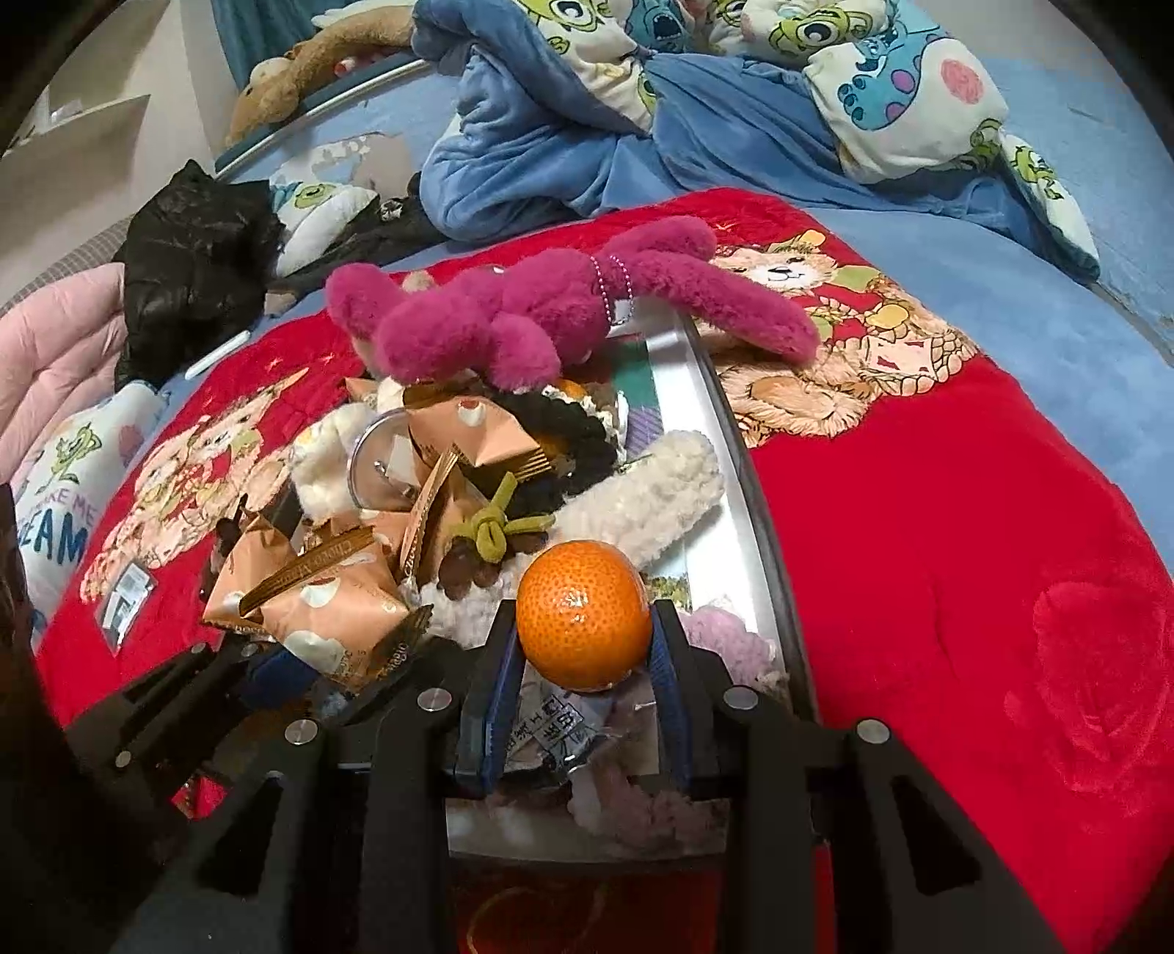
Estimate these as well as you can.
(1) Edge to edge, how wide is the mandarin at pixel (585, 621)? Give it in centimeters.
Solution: 3.2 cm
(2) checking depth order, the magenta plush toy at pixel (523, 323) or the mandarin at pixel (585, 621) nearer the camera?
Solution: The mandarin sits closer.
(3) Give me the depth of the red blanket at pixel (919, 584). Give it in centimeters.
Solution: About 12.8 cm from the camera.
